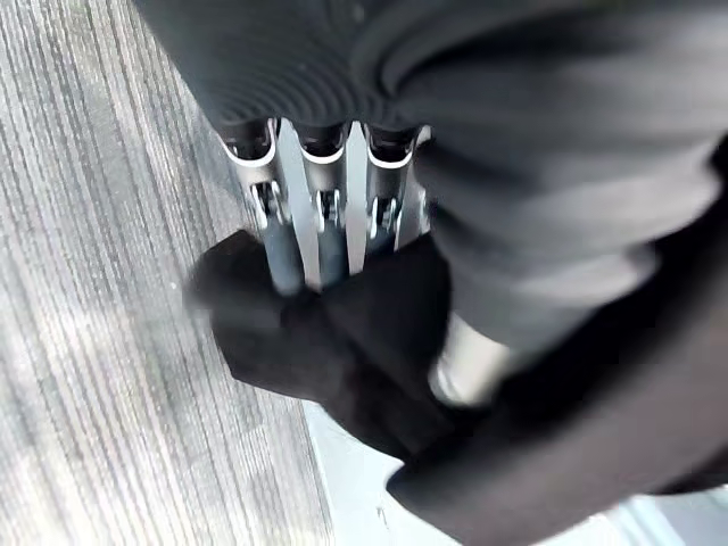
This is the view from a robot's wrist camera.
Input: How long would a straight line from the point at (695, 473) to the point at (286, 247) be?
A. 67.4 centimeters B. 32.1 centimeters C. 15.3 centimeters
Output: C
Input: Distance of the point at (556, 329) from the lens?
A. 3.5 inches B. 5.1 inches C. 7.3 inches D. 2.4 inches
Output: A
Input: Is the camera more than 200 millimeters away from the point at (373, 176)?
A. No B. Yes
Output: A
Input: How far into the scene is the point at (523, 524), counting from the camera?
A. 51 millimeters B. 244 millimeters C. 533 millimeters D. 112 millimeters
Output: D
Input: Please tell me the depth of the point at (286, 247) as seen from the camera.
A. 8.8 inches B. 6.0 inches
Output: B
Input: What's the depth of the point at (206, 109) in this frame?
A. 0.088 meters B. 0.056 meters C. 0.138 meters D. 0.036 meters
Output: A
